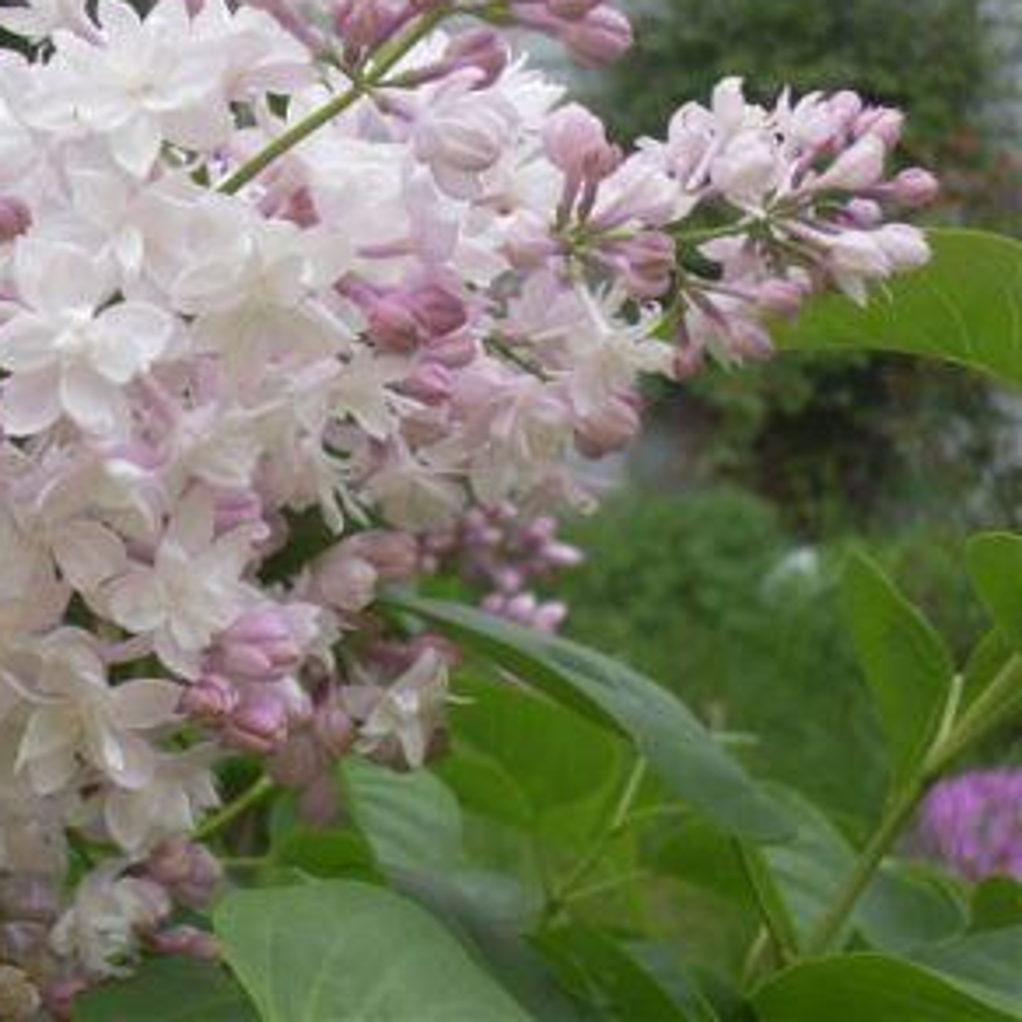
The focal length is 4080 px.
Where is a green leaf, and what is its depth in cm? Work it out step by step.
Pixel: (617, 712)
Opposite edges: (393, 596), (789, 824)
Apparent size = √((789 − 393)² + (824 − 596)²) = 457 px
Physical size ≈ 6.8 cm
Depth = focal length × physical size ÷ apparent size = 4080 × 6.8 ÷ 457 = 60.7 cm
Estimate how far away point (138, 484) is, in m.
0.565
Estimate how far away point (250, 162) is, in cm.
57.6
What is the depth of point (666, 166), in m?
0.592
